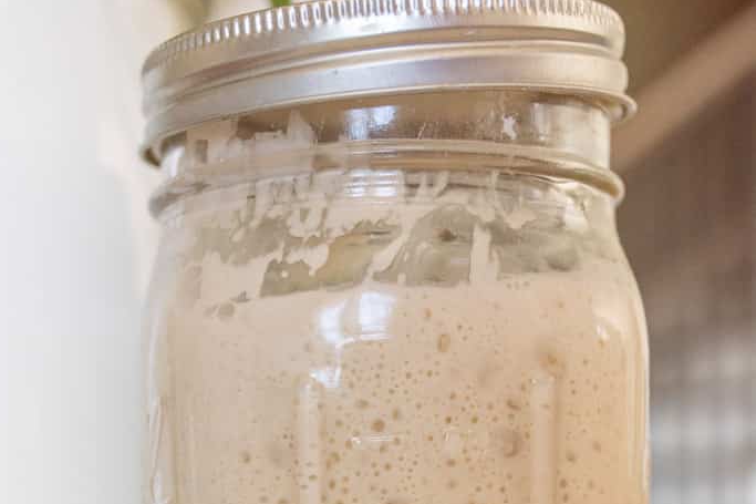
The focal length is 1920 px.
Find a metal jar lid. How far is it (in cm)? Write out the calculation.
Position in the image: (384, 54)
Opposite edges: (143, 76), (624, 32)
Span in pixels = sqrt((624 - 143)^2 + (76 - 32)^2) = 483 px
Actual span ≈ 8.5 cm
Depth = focal length * actual span / span in pixels = 1920 * 8.5 / 483 = 33.8 cm
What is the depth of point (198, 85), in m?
0.351
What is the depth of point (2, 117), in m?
0.394
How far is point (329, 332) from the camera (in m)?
0.336
